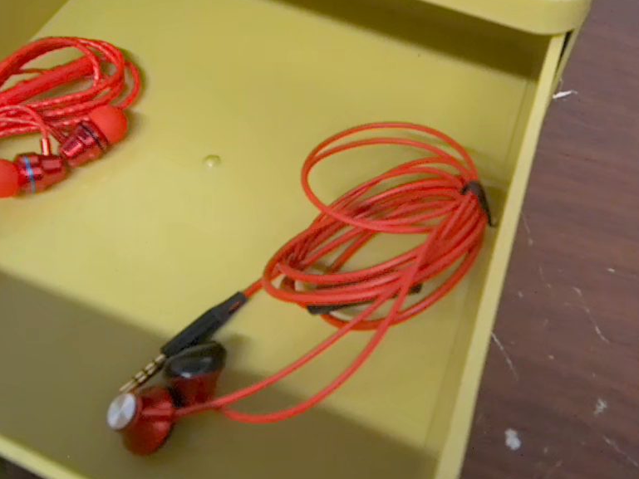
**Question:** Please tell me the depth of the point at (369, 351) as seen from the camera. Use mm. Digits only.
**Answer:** 164

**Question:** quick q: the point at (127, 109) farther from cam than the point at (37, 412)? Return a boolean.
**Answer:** true

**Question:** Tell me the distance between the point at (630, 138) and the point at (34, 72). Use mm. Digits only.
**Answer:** 231

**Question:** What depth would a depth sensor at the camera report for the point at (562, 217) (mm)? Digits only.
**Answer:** 193

